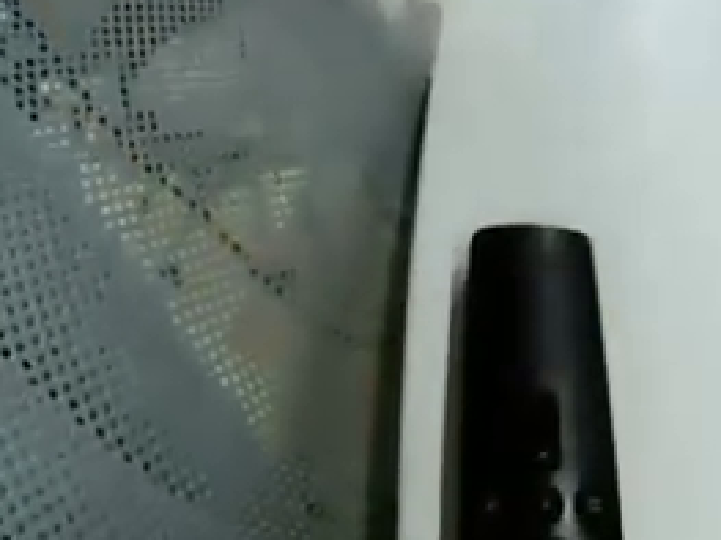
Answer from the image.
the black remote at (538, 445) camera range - 0.12 m.
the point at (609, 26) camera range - 0.26 m.
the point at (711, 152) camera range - 0.19 m.
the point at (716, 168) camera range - 0.18 m.
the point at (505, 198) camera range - 0.20 m.
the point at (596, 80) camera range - 0.23 m.
